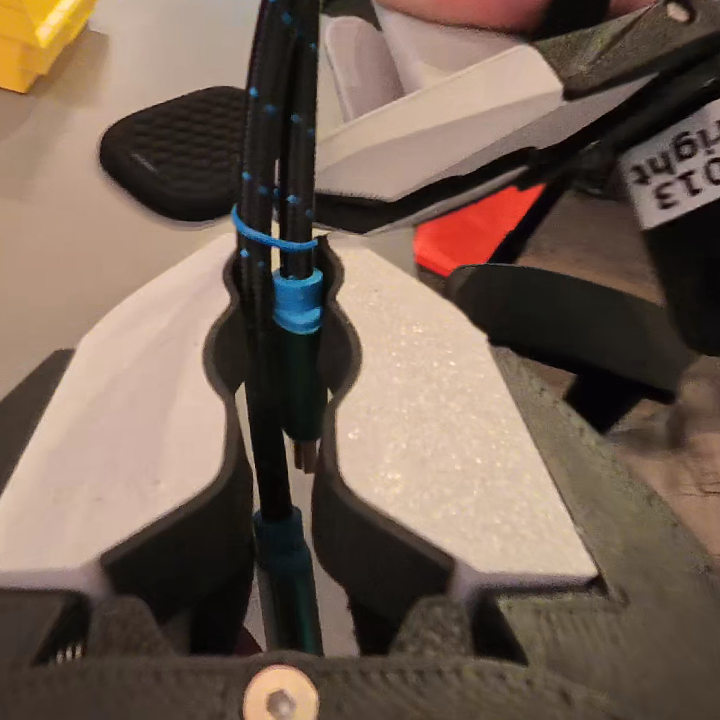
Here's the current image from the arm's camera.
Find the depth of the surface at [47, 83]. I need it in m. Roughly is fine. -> 0.48 meters
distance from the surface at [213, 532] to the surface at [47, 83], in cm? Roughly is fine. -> 55 centimeters
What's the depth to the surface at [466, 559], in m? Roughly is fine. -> 0.07 meters
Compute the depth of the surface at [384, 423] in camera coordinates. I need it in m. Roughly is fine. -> 0.08 meters
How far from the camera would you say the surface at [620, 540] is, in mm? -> 73 millimeters
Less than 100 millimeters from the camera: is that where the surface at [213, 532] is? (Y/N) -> Y
